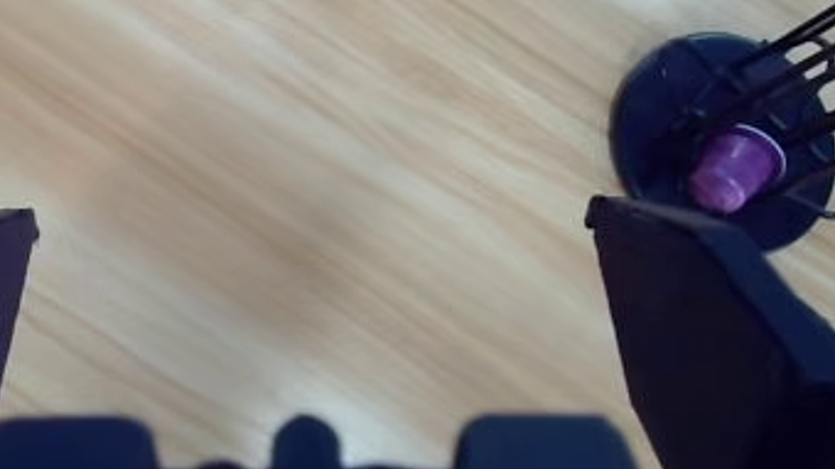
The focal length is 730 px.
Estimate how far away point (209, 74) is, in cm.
33.3
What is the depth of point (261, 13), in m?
0.341
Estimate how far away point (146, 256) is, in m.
0.317
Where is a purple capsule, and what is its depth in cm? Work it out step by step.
Location: (730, 158)
Opposite edges: (712, 139), (756, 198)
Span in the image = sqrt((756 - 712)^2 + (198 - 139)^2) = 74 px
True span ≈ 3.2 cm
Distance from the camera = focal length * true span / span in the image = 730 * 3.2 / 74 = 31.6 cm
